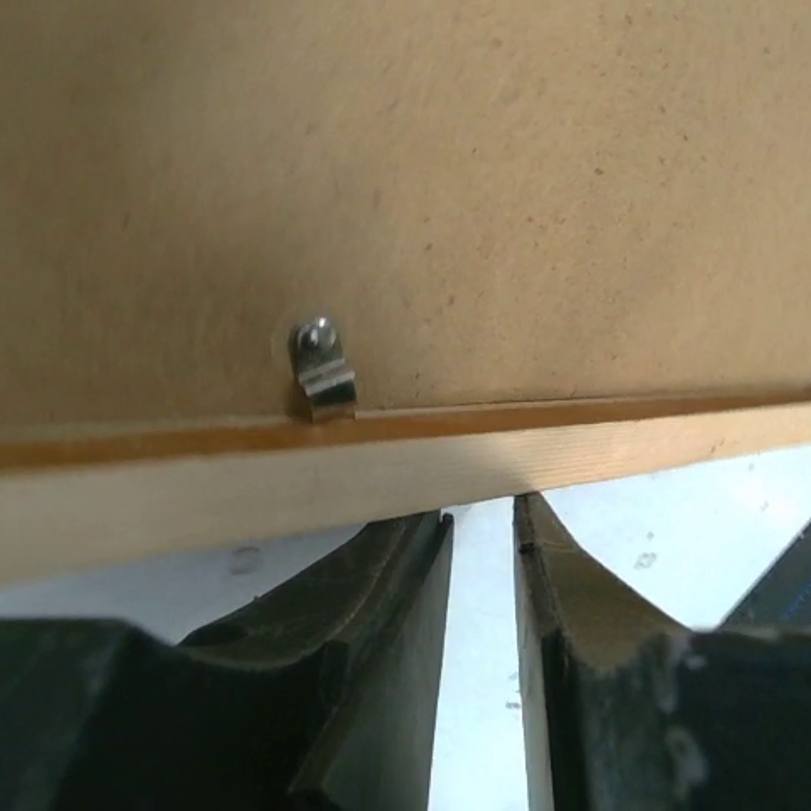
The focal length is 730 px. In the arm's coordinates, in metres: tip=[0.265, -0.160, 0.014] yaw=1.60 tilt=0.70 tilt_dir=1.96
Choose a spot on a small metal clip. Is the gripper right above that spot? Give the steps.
Small metal clip: at (318, 359)
Spot straight below the gripper: (475, 497)
Offset right in the picture ~ -0.026 m
Offset up in the picture ~ 0.041 m
Picture right, in the arm's axes = (cos(yaw), sin(yaw)) = (cos(1.60), sin(1.60)) = (-0.029, 1.000)
Picture up, in the arm's axes = (-sin(yaw), cos(yaw)) = (-1.000, -0.029)
Move = offset right * picture right + offset up * picture up = -0.026 * (-0.029, 1.000) + 0.041 * (-1.000, -0.029) = (-0.040, -0.027) m
Target = tip + move = (0.265, -0.160) + (-0.040, -0.027) = (0.225, -0.187) m
Length of the move = sqrt((-0.040)**2 + (-0.027)**2) = 0.048 m
Lined up (within 0.02 m)? 0.048 >= 0.02, so no
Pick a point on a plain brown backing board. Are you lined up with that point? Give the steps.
Plain brown backing board: at (597, 198)
Spot straight below the gripper: (475, 497)
Offset right in the picture ~ 0.035 m
Offset up in the picture ~ 0.052 m
Picture right, in the arm's axes = (cos(yaw), sin(yaw)) = (cos(1.60), sin(1.60)) = (-0.029, 1.000)
Picture up, in the arm's axes = (-sin(yaw), cos(yaw)) = (-1.000, -0.029)
Move = offset right * picture right + offset up * picture up = 0.035 * (-0.029, 1.000) + 0.052 * (-1.000, -0.029) = (-0.053, 0.033) m
Target = tip + move = (0.265, -0.160) + (-0.053, 0.033) = (0.212, -0.127) m
Length of the move = sqrt((-0.053)**2 + 0.033**2) = 0.062 m
Lined up (within 0.02 m)? 0.062 >= 0.02, so no
